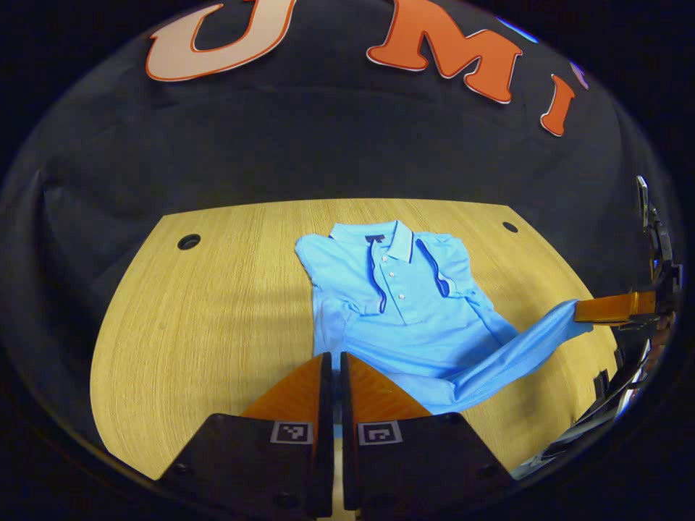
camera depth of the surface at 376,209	566 mm
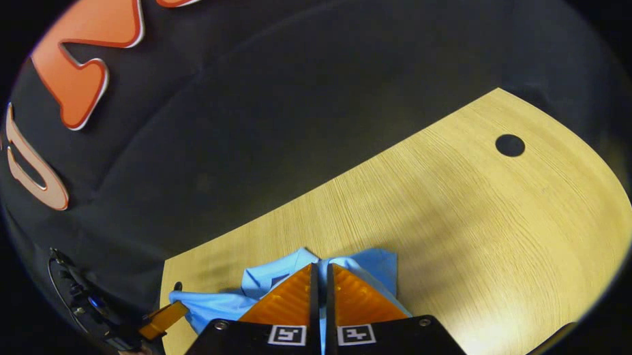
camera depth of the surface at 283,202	436 mm
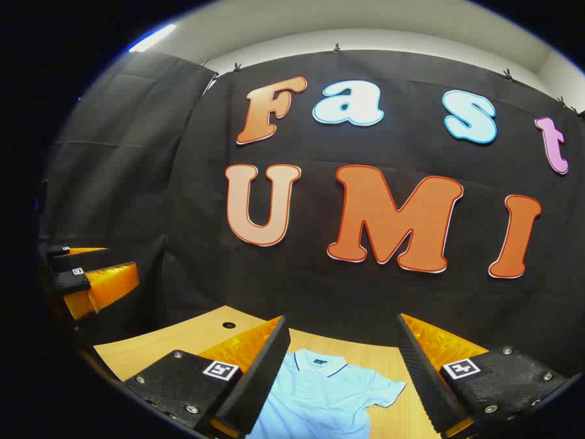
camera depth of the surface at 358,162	566 mm
